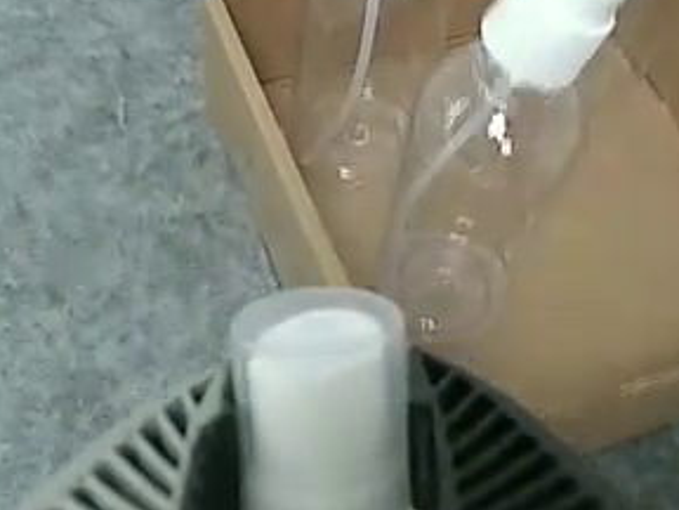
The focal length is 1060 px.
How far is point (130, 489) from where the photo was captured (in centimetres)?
10.5

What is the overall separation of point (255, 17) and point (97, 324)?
0.390 ft

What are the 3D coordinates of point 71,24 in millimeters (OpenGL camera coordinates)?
(-98, 84, -393)

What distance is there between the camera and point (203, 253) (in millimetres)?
347

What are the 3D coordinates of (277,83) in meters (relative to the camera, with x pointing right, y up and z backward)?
(-0.023, 0.063, -0.392)

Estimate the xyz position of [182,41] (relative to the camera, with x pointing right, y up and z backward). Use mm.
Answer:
(-57, 78, -389)

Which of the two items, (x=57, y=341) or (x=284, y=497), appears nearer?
(x=284, y=497)

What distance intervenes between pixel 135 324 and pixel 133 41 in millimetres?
114

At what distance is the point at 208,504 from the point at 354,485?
2.0 centimetres

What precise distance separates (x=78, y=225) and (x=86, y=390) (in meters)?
0.058

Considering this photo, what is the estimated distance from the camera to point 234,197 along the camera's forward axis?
0.357 m

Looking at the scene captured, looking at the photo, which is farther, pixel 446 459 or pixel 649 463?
pixel 649 463

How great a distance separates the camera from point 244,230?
35.2 centimetres

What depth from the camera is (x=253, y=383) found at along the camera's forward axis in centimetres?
12.1

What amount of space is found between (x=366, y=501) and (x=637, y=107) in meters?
0.306

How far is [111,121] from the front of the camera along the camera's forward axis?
372 mm

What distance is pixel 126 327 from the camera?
0.333 meters

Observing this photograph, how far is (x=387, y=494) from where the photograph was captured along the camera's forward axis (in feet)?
0.417

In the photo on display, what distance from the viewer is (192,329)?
0.334 metres

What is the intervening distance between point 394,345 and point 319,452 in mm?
15
